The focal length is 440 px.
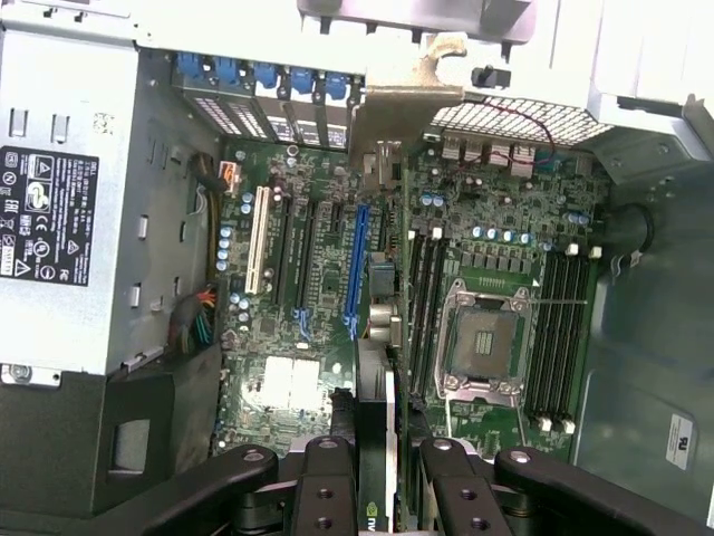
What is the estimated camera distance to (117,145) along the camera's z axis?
0.213m

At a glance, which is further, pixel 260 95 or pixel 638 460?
pixel 638 460

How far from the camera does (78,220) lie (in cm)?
21.4

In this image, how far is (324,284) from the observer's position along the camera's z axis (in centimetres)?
36.4

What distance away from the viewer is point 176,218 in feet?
0.947

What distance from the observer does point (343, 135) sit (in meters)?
0.318

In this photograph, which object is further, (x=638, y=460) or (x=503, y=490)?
(x=638, y=460)

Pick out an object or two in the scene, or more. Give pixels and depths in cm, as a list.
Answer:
- motherboard (296, 335): 36.4 cm

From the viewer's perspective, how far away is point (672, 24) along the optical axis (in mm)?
386

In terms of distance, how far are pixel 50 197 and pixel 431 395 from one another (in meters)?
0.299

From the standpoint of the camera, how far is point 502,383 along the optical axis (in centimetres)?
36.9

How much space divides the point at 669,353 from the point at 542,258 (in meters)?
0.119

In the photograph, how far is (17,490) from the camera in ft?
0.716

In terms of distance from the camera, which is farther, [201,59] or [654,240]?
[654,240]

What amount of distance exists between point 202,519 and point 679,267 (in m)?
0.311

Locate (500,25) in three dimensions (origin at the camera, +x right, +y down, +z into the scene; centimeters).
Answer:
(12.4, -21.2, 37.3)

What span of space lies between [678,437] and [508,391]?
124 mm

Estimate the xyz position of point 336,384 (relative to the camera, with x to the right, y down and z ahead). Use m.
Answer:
(-0.016, 0.093, 0.365)
